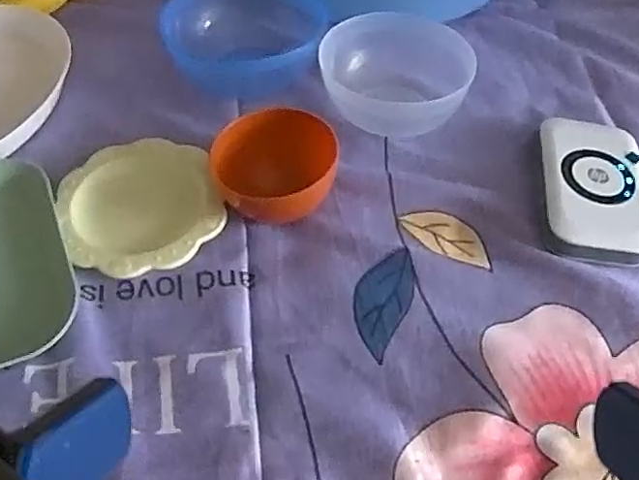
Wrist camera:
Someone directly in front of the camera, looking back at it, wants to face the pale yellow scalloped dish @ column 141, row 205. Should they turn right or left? right
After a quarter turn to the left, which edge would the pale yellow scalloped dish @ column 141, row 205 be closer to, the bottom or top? bottom
